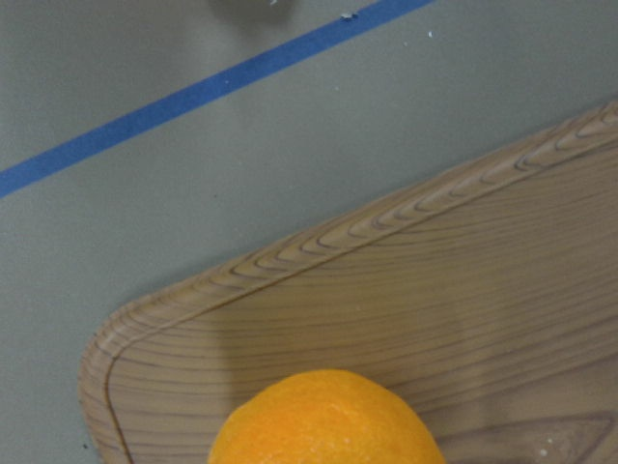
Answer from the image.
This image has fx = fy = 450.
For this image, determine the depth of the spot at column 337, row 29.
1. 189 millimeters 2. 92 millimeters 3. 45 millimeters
1
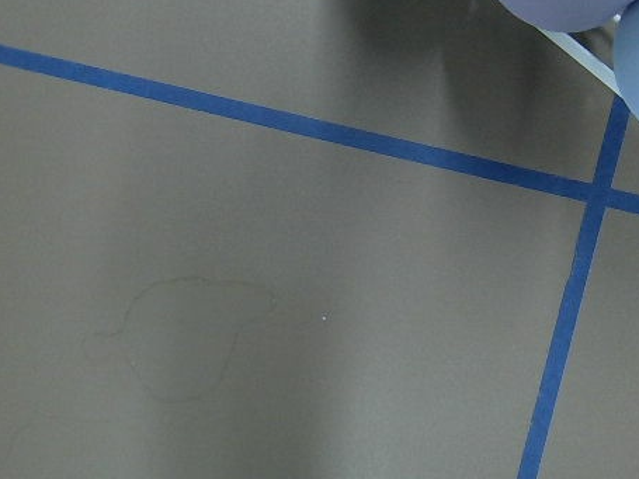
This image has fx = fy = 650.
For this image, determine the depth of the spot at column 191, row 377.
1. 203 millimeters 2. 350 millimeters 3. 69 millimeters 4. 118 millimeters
2
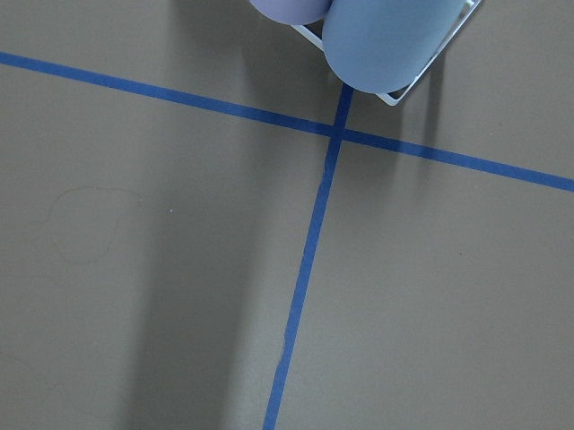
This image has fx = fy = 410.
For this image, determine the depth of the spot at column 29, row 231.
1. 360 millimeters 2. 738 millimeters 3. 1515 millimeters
1
